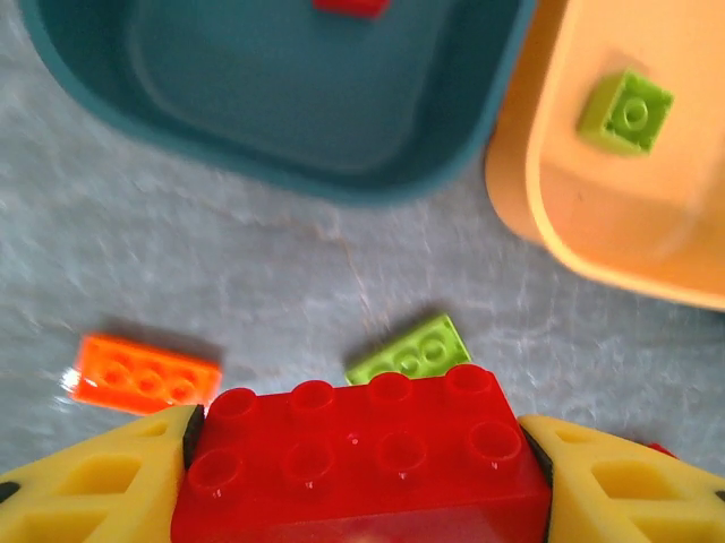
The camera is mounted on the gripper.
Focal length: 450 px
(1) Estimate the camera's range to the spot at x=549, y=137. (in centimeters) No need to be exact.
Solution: 24
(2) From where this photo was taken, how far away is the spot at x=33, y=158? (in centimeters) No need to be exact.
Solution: 20
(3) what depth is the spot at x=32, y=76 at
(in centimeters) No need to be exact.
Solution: 19
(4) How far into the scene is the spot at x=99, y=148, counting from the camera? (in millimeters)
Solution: 204
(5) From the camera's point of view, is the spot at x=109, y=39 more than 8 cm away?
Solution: Yes.
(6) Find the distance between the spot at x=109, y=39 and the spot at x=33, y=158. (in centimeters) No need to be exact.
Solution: 7
